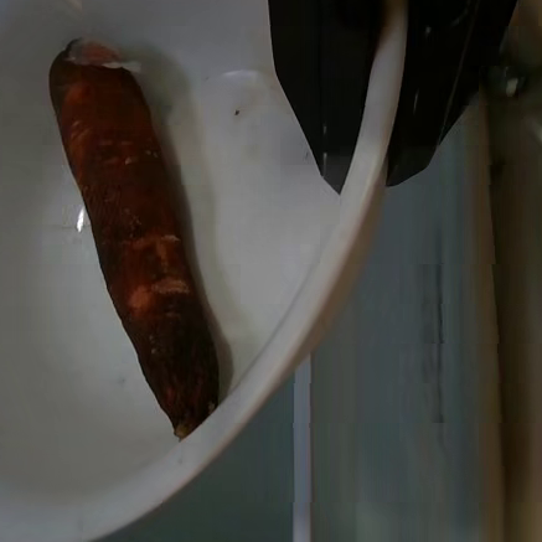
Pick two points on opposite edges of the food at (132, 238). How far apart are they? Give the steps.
Physical size: about 2.2 cm
Endpoints: (97, 249), (180, 224)
Apparent size = sqrt((180 - 97)^2 + (249 - 224)^2) = 87 px
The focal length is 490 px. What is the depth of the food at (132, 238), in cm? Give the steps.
Depth = focal length * physical size / apparent size = 490 * 2.2 / 87 = 12.4 cm
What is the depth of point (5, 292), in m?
0.162
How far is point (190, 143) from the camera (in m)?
0.145
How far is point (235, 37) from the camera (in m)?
0.138
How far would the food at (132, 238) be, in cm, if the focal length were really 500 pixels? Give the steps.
Depth = focal length * physical size / apparent size = 500 * 2.2 / 87 = 12.6 cm
